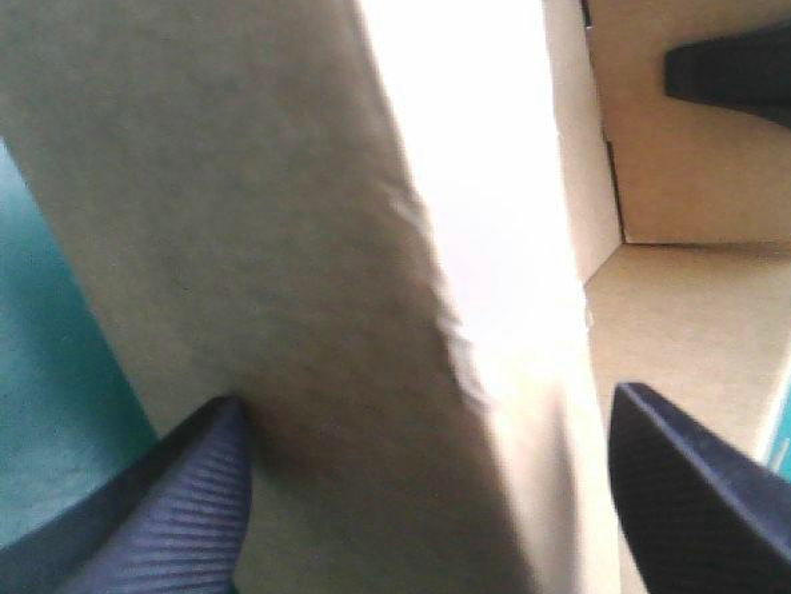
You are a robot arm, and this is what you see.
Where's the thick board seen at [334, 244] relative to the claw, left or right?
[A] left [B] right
A

